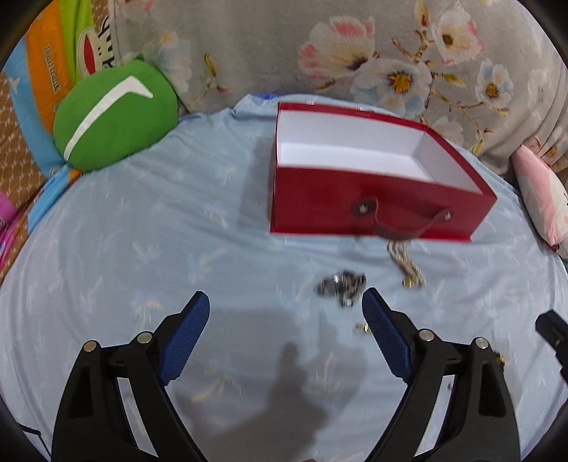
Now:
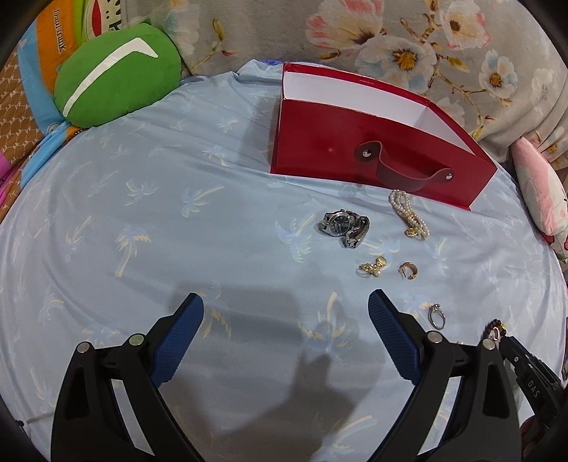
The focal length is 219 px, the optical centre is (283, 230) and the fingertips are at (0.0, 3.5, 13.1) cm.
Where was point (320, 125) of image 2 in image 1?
[315, 186]
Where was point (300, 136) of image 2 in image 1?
[296, 199]
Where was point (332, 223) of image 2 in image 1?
[330, 285]
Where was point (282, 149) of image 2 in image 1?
[280, 211]
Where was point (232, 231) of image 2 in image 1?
[237, 299]
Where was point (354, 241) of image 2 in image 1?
[351, 300]
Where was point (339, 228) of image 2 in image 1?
[336, 289]
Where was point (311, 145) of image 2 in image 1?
[307, 205]
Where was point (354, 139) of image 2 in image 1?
[349, 196]
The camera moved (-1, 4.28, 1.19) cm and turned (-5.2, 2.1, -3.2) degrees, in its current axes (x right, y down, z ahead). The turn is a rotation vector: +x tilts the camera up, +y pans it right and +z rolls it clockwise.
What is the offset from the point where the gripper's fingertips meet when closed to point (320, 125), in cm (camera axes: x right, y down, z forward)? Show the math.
Match in image 1: (315, 186)
Lens distortion: too large to triangulate
Depth ≈ 19.2 cm
Right of the camera ≈ 3.5 cm
Down from the camera ≈ -10.2 cm
Offset = (right, down, depth) − fingertips = (3.5, -10.2, 19.2) − (0.0, 3.5, 13.1) = (3.5, -13.7, 6.1) cm
Would closing now pinch that exact spot? no
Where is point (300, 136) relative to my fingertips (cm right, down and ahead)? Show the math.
Match in image 1: (296, 199)
Lens distortion: too large to triangulate
Depth ≈ 20.4 cm
Right of the camera ≈ 1.6 cm
Down from the camera ≈ -9.4 cm
Offset = (right, down, depth) − fingertips = (1.6, -9.4, 20.4) − (0.0, 3.5, 13.1) = (1.6, -12.9, 7.3) cm
Would closing now pinch that exact spot? no
